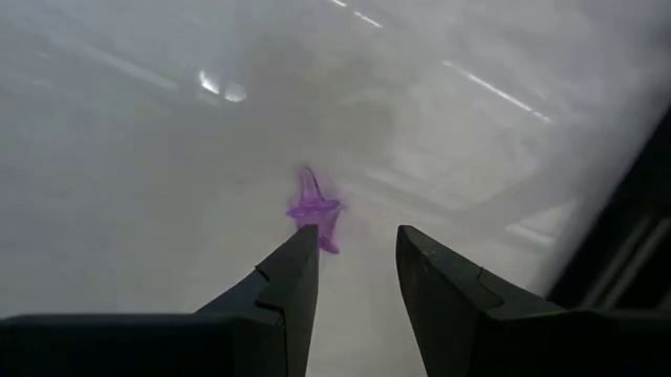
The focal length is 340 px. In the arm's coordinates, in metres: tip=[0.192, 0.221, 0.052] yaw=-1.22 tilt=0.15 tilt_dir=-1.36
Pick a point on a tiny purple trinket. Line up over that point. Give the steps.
Tiny purple trinket: at (316, 209)
Where the gripper would land: (339, 188)
Error right in the picture ~ -0.011 m
Error up in the picture ~ -0.010 m
Picture right, in the arm's axes = (cos(yaw), sin(yaw)) = (cos(-1.22), sin(-1.22)) = (0.344, -0.939)
Picture up, in the arm's axes = (-sin(yaw), cos(yaw)) = (0.939, 0.344)
Move = error right * picture right + error up * picture up = -0.011 * (0.344, -0.939) + (-0.010) * (0.939, 0.344) = (-0.013, 0.007) m
New position = tip + move = (0.192, 0.221) + (-0.013, 0.007) = (0.179, 0.228) m
Length of the move = sqrt((-0.013)**2 + 0.007**2) = 0.015 m
Lined up before moving (within 0.02 m)? 0.015 < 0.02, so yes
